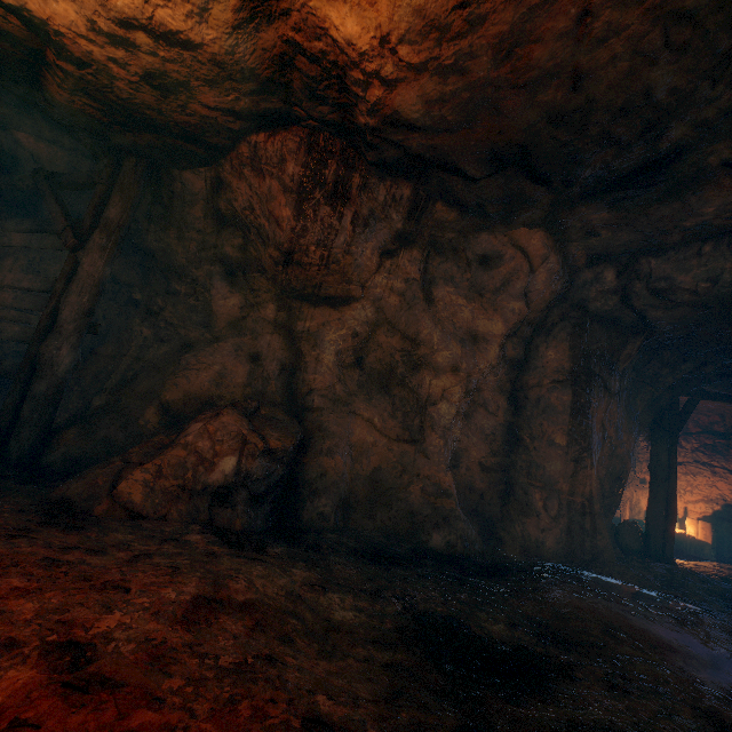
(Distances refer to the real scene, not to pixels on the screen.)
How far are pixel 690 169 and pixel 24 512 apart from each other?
7.83 metres

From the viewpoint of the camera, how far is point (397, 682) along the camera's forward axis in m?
2.02

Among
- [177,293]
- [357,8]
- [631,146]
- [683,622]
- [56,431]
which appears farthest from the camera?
[177,293]

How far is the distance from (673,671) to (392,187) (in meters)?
5.55

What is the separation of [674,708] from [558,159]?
4.88 metres

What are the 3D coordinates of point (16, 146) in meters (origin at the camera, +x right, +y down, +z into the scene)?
(-6.22, -3.90, 6.52)

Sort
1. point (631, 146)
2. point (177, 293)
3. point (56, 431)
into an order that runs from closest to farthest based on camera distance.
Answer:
point (631, 146) → point (56, 431) → point (177, 293)

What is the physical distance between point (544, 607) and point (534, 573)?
3.33 feet

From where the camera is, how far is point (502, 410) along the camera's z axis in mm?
7414

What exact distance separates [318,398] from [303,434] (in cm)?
59

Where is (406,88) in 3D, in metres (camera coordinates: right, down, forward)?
(0.39, -2.63, 3.47)

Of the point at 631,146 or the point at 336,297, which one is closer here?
the point at 631,146

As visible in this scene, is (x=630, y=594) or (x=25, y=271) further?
(x=25, y=271)

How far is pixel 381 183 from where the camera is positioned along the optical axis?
4.96 meters

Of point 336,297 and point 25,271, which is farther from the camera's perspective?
point 25,271

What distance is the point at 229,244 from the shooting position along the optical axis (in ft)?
20.2

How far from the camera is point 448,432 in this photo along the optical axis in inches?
231

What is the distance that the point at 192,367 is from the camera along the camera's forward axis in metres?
5.59

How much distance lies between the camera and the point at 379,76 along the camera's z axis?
3.41 metres

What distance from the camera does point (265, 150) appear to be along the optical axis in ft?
15.7

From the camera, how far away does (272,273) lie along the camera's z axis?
220 inches

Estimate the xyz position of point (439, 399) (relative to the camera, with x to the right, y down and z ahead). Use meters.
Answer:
(1.20, 0.55, 5.94)

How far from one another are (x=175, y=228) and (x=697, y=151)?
7169mm
